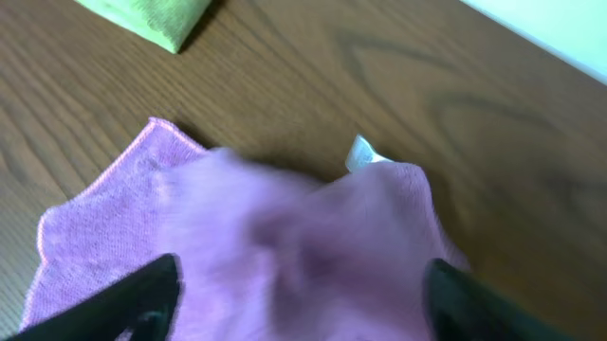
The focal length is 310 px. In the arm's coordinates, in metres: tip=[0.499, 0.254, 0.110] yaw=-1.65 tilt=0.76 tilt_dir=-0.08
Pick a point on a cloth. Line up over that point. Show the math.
Cloth: pixel (306, 252)
Spot straight below the gripper: (300, 278)
Gap right in the image ~ 0.003 m
Gap up in the image ~ 0.014 m
Image right, in the arm's axes = (cos(yaw), sin(yaw)) = (cos(-1.65), sin(-1.65)) = (-0.079, -0.997)
Image up, in the arm's axes = (-sin(yaw), cos(yaw)) = (0.997, -0.079)
Move = gap right * image right + gap up * image up = 0.003 * (-0.079, -0.997) + 0.014 * (0.997, -0.079) = (0.014, -0.004) m
Target = tip + move = (0.499, 0.254) + (0.014, -0.004) = (0.513, 0.250) m
Length of the move = sqrt(0.014**2 + (-0.004)**2) = 0.015 m
Lined up already (within 0.02 m)? 0.015 < 0.02, so yes
